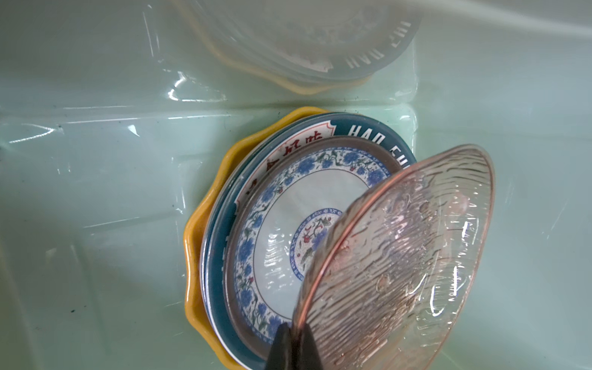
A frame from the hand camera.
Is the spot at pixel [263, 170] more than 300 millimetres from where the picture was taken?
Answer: Nope
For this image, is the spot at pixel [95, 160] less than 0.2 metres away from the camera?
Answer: Yep
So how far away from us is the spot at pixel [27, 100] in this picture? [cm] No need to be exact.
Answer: Roughly 12 centimetres
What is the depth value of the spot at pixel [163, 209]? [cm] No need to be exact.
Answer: Roughly 16 centimetres
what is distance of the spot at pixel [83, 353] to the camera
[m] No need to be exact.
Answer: Roughly 0.15 metres
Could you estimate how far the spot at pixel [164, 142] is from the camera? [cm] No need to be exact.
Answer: Roughly 15 centimetres
